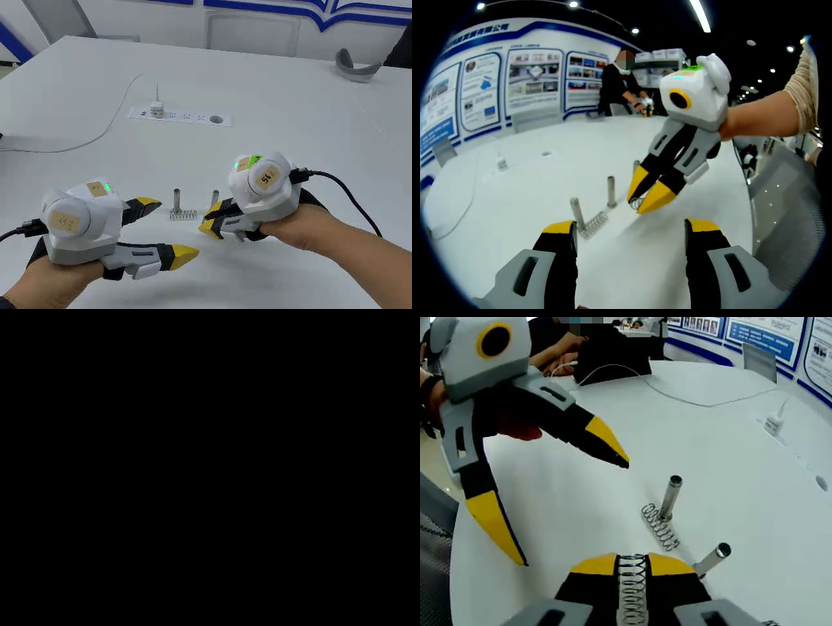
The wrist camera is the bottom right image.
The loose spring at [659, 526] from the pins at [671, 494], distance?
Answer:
1.8 inches
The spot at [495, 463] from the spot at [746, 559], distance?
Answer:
14.0 inches
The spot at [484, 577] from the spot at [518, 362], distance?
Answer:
8.0 inches
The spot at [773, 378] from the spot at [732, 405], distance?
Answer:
51.2 inches
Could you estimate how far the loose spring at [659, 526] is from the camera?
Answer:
7.6 inches
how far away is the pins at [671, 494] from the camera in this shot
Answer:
6.6 inches
